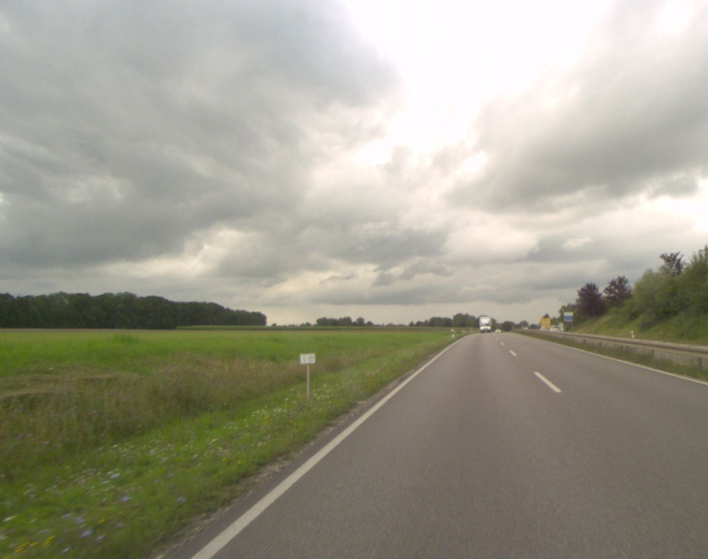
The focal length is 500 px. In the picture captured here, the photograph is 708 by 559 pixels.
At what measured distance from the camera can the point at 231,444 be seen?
797cm

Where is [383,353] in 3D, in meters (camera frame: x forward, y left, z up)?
(29.13, -2.01, -4.32)

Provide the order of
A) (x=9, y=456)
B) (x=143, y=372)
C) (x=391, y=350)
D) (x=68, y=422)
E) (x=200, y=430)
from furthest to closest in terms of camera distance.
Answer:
(x=391, y=350) > (x=143, y=372) > (x=200, y=430) > (x=68, y=422) > (x=9, y=456)

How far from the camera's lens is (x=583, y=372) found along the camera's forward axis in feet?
46.2

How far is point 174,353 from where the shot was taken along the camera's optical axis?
14.2 meters

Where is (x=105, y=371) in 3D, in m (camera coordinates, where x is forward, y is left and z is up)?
(11.57, 4.79, -1.94)

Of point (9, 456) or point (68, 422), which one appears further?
point (68, 422)

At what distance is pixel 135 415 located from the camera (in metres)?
9.58

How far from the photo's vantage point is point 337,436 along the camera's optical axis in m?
7.72

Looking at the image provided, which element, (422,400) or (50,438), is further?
(422,400)

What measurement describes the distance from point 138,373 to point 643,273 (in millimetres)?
62083

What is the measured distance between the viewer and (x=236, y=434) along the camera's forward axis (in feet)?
29.7

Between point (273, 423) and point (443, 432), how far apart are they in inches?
123

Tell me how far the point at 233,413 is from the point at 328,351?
12.9 m

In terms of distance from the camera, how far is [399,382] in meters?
14.1

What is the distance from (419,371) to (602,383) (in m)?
7.00

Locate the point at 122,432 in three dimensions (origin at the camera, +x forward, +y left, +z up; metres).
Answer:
(8.99, 3.52, -2.51)

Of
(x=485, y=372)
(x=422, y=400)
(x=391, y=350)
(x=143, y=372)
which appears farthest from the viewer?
(x=391, y=350)

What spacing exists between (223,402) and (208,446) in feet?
12.3

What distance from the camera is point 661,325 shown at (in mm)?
52487

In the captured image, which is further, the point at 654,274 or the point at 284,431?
the point at 654,274

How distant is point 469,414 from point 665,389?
5.25 metres

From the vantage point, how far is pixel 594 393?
10.1 m
